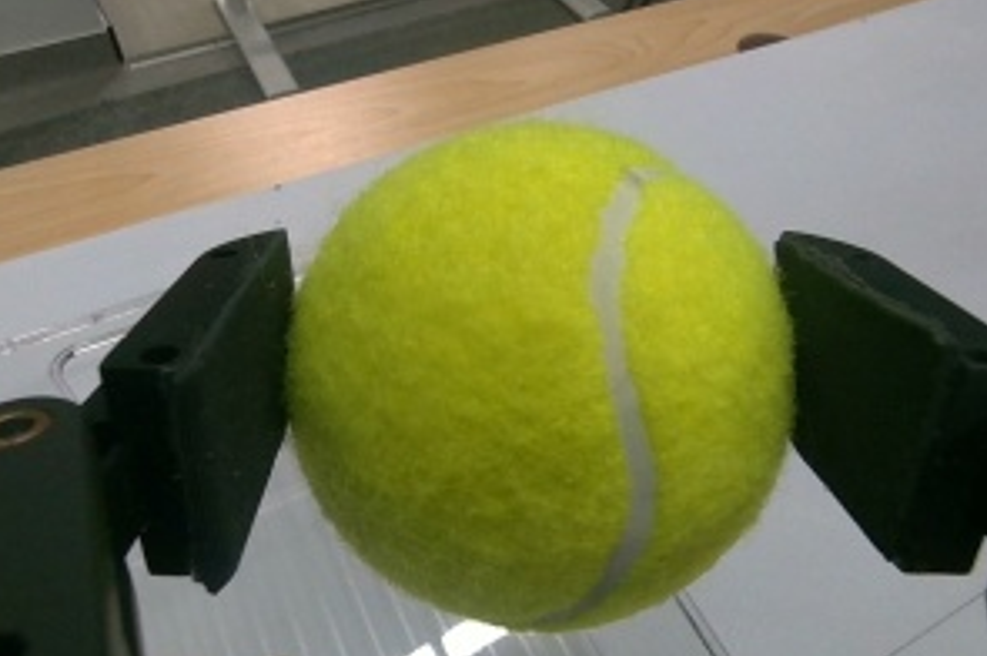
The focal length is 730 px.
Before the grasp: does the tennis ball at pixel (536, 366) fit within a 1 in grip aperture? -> no
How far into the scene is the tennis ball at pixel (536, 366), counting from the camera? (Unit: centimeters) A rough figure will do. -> Approximately 8 cm.
